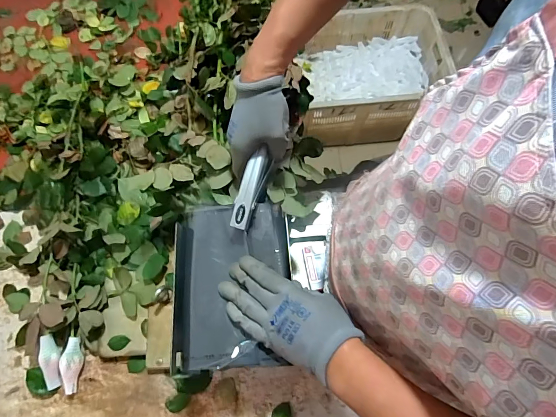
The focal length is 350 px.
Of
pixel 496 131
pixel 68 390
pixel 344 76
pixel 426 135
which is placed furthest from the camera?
pixel 344 76

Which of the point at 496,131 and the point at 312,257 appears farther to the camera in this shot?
the point at 312,257

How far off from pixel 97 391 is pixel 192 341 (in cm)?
24.8

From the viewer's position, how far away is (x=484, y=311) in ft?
0.74

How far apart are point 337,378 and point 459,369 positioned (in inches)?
5.61

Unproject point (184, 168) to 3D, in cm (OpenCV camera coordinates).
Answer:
(-13.9, -5.9, 50.8)

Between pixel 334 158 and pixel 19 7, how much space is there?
1235 millimetres

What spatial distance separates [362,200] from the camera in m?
0.41

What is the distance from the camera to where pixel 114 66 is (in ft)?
2.55

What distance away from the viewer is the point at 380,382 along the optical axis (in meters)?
0.35

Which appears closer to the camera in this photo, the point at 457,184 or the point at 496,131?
the point at 496,131

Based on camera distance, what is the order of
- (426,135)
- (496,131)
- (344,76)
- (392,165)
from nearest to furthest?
(496,131) < (426,135) < (392,165) < (344,76)

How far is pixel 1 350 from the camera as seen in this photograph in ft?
1.83

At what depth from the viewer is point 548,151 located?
18.2cm

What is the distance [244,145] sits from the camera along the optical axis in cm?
42.9

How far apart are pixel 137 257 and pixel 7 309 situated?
0.25 m

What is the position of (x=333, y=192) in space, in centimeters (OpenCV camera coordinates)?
(10.4, -3.0, 66.3)

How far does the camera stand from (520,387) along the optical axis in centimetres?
21.7

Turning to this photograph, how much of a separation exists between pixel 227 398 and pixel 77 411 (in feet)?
0.78

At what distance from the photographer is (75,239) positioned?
0.60 metres

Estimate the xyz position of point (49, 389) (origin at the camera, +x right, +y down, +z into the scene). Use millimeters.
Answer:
(-360, 285, 524)

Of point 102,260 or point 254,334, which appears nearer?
point 254,334

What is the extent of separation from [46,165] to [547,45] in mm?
776
